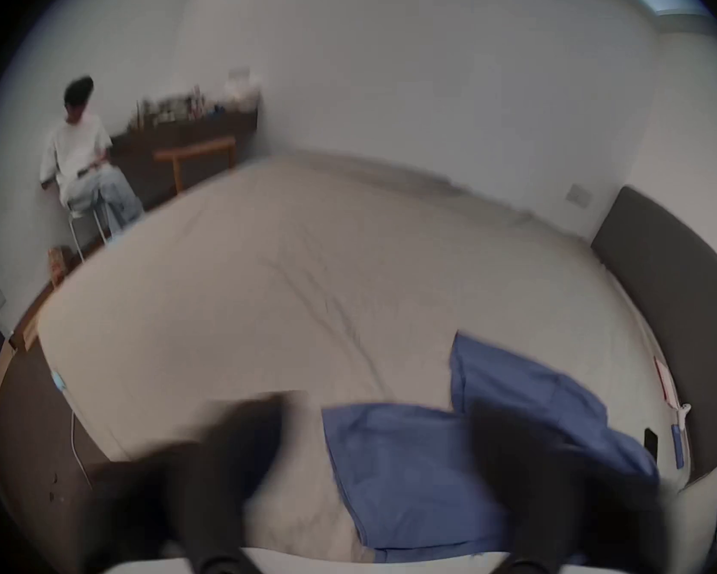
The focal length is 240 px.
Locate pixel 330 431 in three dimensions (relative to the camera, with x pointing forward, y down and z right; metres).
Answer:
(0.259, 0.172, -0.036)

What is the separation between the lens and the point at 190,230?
1.754ft

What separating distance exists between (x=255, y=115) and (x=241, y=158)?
341mm

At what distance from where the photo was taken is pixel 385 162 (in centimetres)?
123.9

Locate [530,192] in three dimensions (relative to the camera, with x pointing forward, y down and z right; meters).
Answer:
(1.080, -0.546, 0.952)

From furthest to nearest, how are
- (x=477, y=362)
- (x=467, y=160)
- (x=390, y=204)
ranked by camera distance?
(x=467, y=160)
(x=390, y=204)
(x=477, y=362)

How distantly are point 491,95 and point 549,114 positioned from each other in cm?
33.3

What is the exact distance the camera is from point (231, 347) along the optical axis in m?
0.325

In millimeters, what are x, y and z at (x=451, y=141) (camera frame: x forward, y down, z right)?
(1070, -768, 469)

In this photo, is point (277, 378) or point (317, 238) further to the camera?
point (317, 238)

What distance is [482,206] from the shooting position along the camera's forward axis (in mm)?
990

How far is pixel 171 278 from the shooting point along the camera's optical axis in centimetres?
40.4

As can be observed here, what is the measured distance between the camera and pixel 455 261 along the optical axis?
58.0 centimetres

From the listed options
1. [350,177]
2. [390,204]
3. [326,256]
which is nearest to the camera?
[326,256]

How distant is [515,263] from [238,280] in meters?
0.732

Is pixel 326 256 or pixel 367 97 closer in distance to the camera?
pixel 326 256

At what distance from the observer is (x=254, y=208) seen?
0.650 metres

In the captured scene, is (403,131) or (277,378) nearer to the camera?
(277,378)

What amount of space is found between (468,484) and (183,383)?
0.392 m

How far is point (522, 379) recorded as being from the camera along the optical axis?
0.329 metres

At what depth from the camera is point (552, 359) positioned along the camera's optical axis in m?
0.374

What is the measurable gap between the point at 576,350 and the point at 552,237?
80.1 centimetres

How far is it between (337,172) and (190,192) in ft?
1.965
